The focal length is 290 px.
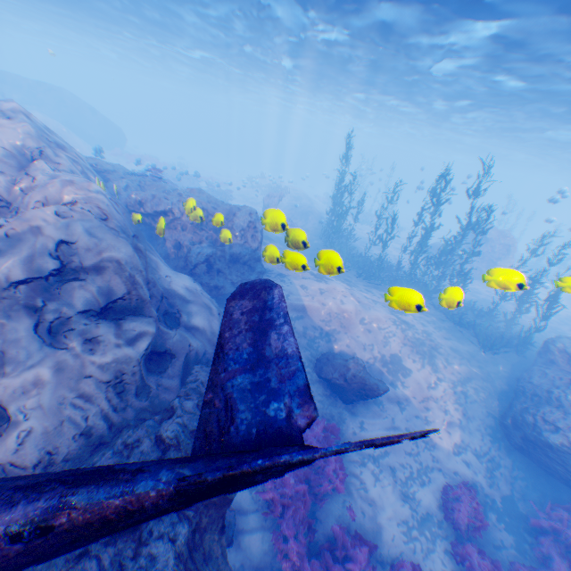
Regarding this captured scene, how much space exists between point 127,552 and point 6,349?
399 cm

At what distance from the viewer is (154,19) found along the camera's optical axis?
71.3 feet

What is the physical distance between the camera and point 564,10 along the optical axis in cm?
978

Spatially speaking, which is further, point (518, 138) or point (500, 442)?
point (518, 138)

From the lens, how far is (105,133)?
36.3 metres

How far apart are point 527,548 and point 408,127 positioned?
146 feet

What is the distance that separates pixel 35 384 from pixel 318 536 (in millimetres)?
7474

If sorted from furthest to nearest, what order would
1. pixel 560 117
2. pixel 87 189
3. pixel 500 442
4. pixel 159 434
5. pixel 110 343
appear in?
1. pixel 560 117
2. pixel 500 442
3. pixel 87 189
4. pixel 110 343
5. pixel 159 434

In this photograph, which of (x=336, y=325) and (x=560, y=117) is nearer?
(x=336, y=325)

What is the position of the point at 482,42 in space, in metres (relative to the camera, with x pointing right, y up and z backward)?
(9.06, 11.20, -13.15)

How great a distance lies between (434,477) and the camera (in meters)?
9.33

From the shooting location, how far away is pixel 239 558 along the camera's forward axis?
652cm

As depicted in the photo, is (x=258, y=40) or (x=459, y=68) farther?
(x=258, y=40)

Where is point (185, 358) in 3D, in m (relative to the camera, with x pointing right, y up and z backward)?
(-2.62, -1.90, -7.45)

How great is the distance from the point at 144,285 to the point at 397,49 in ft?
62.2

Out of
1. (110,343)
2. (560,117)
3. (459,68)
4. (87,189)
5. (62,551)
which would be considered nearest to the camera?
(62,551)

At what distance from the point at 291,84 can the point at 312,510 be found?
123 feet

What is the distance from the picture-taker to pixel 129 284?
20.9 ft

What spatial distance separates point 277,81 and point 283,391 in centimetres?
3769

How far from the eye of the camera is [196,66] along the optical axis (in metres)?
35.6

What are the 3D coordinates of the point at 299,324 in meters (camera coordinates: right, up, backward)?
(0.58, -1.63, -11.97)

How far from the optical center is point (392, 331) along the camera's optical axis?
42.7 feet

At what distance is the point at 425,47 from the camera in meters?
15.1
